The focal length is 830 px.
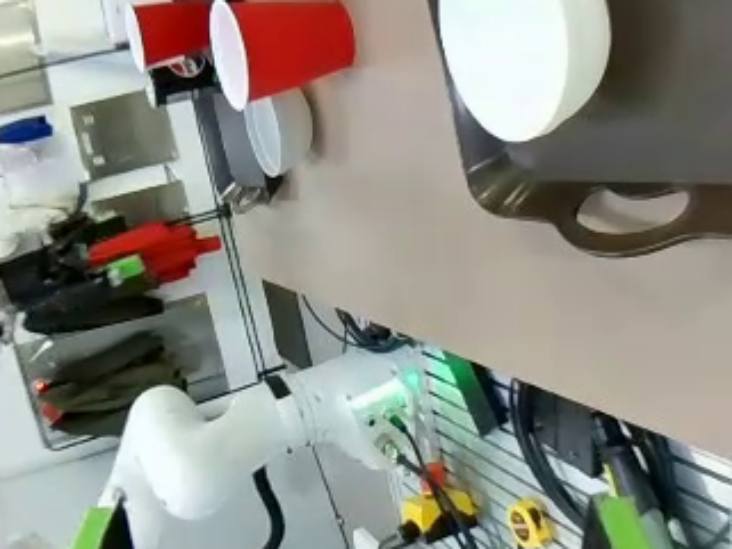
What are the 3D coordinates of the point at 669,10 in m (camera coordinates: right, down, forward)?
(0.144, -0.125, 0.361)

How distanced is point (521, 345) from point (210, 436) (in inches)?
24.45

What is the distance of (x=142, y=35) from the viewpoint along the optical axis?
1.039m

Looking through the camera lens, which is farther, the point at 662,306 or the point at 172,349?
the point at 172,349

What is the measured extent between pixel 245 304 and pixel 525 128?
4.234m

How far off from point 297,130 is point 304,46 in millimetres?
161

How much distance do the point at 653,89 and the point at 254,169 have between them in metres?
0.753

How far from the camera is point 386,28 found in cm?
64.5

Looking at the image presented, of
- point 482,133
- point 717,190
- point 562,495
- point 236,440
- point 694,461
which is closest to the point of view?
point 717,190

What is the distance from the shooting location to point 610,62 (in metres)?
0.413

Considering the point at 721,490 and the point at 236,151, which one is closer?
the point at 721,490

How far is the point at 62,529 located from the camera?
14.001 feet

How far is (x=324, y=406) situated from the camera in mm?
1154

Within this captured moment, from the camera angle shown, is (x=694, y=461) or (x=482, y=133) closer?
(x=482, y=133)

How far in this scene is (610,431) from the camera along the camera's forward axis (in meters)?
0.714

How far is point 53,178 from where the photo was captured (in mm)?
4411

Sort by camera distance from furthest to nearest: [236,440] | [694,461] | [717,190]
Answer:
[236,440]
[694,461]
[717,190]

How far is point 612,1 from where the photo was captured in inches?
15.58

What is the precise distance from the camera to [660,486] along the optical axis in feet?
2.274

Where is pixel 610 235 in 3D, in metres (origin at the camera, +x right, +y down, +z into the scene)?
(0.125, -0.020, 0.411)

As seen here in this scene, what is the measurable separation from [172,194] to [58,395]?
4.209 feet

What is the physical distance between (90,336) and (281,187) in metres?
3.484

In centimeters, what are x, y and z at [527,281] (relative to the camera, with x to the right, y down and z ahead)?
(11.0, 0.5, 55.7)
